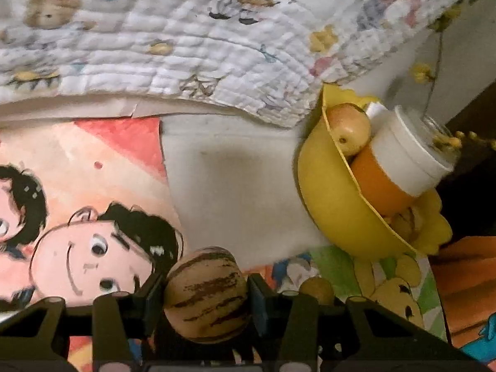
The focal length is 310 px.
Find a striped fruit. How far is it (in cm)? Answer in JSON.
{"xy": [205, 296], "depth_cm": 13.4}
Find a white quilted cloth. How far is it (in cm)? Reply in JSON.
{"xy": [240, 13], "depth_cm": 17.4}
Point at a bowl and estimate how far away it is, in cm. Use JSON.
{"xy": [334, 202], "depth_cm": 27.5}
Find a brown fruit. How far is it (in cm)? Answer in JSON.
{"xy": [348, 121], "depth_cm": 28.0}
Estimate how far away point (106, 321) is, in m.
0.084
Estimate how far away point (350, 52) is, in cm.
22.9
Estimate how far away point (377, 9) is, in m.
0.179
